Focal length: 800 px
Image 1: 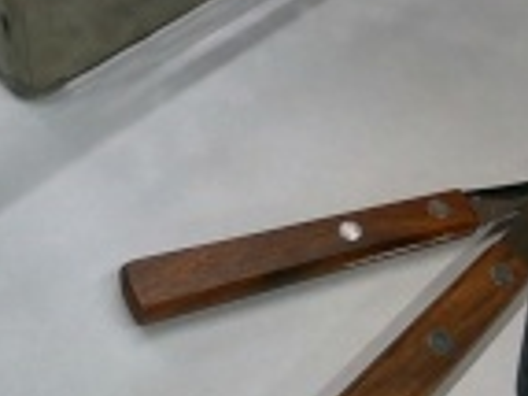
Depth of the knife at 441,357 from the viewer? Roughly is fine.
Approximately 0.20 meters.
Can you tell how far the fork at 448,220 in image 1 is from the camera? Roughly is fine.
Its depth is about 0.23 meters.
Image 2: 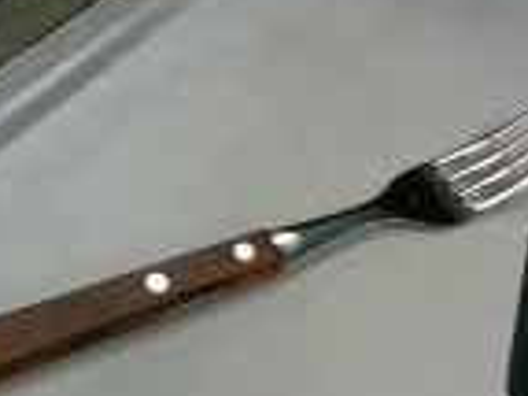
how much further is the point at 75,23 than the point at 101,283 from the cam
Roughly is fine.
That's about 0.07 meters.
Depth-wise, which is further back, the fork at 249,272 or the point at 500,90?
The point at 500,90 is deeper.
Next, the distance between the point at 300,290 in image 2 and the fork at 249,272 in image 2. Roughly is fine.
Estimated: 0.02 meters.
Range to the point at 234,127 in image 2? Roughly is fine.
Approximately 0.26 meters.
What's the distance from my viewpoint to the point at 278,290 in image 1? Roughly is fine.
It's about 0.22 meters away.
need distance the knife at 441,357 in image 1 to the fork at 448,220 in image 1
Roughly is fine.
It's about 0.04 meters.
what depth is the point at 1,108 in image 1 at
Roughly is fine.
Close to 0.24 meters.
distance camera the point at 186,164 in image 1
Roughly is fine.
0.24 meters or so.
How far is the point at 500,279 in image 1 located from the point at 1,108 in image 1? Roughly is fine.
My estimate is 0.15 meters.
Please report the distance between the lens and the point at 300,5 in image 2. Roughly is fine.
0.31 meters, roughly.
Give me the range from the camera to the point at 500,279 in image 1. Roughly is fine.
About 0.22 meters.
